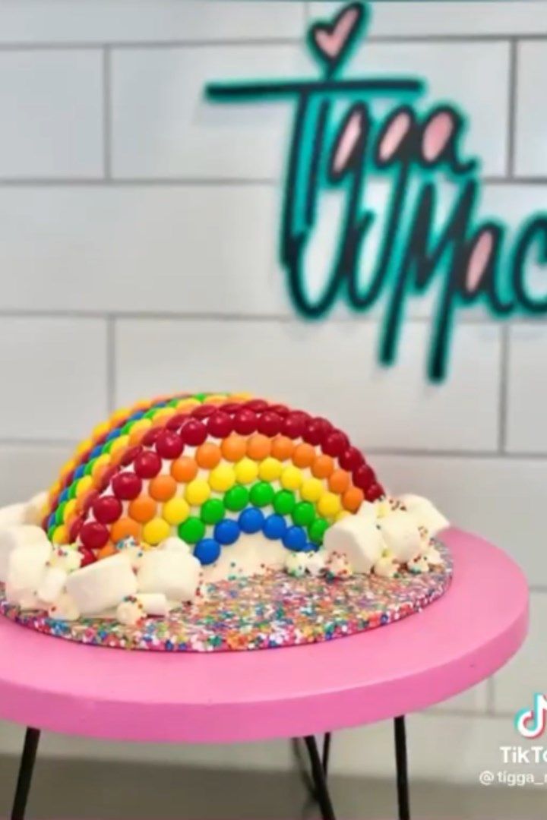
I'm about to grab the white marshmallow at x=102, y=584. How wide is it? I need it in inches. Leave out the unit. 1.0
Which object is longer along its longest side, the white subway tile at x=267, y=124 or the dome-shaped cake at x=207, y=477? white subway tile
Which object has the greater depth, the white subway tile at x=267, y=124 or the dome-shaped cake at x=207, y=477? white subway tile
